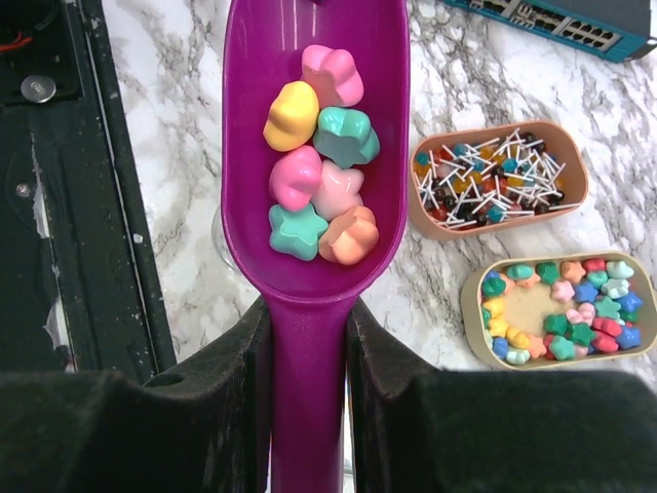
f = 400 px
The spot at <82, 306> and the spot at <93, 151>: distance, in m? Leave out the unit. 0.148
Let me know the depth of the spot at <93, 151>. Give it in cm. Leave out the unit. 38.2
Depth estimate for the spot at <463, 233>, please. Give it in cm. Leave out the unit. 37.5
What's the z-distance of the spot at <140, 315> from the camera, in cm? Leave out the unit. 35.9
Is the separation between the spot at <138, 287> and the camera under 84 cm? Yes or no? yes
